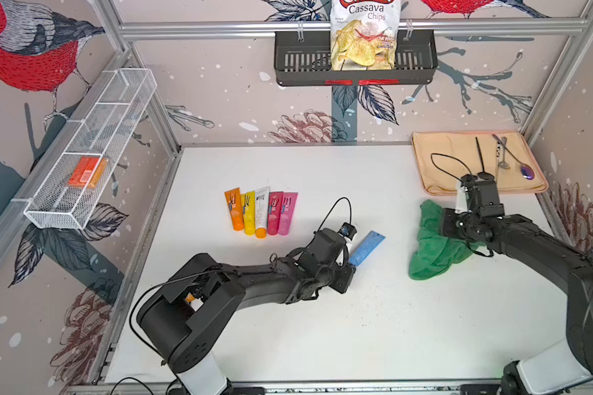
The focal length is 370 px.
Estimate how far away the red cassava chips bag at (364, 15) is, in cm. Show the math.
Real span ~ 17.1 cm
Edges: (329, 15), (400, 15)
Apparent span = 400 - 329 = 71 px
Distance = focal length * real span / apparent span = 370 * 17.1 / 71 = 89.1 cm
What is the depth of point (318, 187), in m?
1.117
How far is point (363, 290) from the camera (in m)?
0.921
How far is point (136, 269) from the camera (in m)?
1.013
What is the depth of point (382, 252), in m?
0.975
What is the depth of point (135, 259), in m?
1.030
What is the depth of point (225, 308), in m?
0.466
